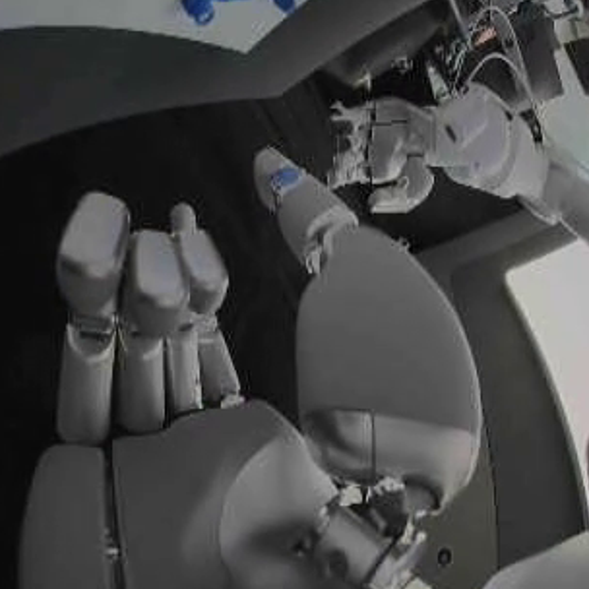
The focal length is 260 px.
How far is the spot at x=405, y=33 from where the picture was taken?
Approx. 1059 mm
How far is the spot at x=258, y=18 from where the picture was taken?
Approx. 217 mm
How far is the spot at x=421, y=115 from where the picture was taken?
Approx. 291 mm
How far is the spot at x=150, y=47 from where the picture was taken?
Approx. 161 mm
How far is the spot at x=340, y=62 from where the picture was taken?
Approx. 1279 mm
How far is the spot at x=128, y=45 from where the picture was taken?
Approx. 139 mm
